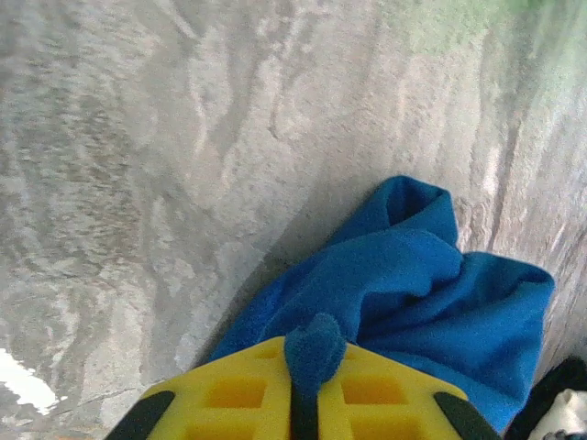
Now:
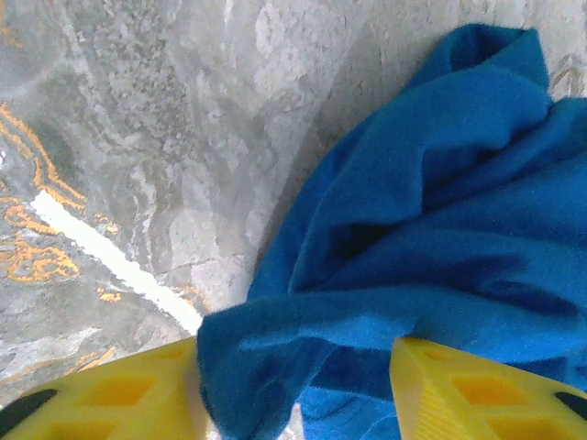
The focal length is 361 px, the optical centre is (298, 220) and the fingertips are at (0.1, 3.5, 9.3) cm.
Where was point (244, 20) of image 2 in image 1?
[214, 153]
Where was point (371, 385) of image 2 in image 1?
out of view
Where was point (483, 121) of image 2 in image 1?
[412, 274]
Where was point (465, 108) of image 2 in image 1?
[399, 263]
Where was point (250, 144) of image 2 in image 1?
[197, 268]
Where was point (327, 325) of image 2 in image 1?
out of view
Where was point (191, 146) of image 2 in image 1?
[133, 271]
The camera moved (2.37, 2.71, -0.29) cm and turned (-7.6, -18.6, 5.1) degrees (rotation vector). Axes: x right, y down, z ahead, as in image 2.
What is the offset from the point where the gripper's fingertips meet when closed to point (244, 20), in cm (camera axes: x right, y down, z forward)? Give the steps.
Match in image 1: (214, 153)
Lens distortion: small
Without the rotation = (214, 153) rotated by (7.6, 18.6, -5.1) degrees = (324, 107)
Disparity in y = 107 − 20 = 87 px
Pixels from centre = 107 − 220 = -113 px
Depth = (focal length × move down − pixels from centre × move ahead) ÷ disparity = (361 × 2.71 − (-113) × (-0.29)) ÷ 87 = (978.31 − 32.77) ÷ 87 = 945.54 ÷ 87 = 10.9 cm
Right of the camera = (x − centre x) × depth ÷ focal length = (244 − 298) × 10.9 ÷ 361 = -1.6 cm
Down from the camera = (y − centre y) × depth ÷ focal length = (20 − 220) × 10.9 ÷ 361 = -6.0 cm
From the fingertips = (right, down, depth) − fingertips = (-1.6, -6.0, 10.9) − (0.1, 3.5, 9.3) = (-1.7, -9.5, 1.6) cm
Would the fingertips close on that exact spot? no
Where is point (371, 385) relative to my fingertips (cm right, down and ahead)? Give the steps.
Match in image 1: out of view, so can't triangulate
Depth ≈ 10.1 cm
Right of the camera = (x − centre x) × depth ÷ focal length = (371 − 298) × 10.1 ÷ 361 = 2.0 cm
Down from the camera = (y − centre y) × depth ÷ focal length = (385 − 220) × 10.1 ÷ 361 = 4.6 cm
From the fingertips = (right, down, depth) − fingertips = (2.0, 4.6, 10.1) − (0.1, 3.5, 9.3) = (1.9, 1.1, 0.8) cm
Would the fingertips close on that exact spot? maybe
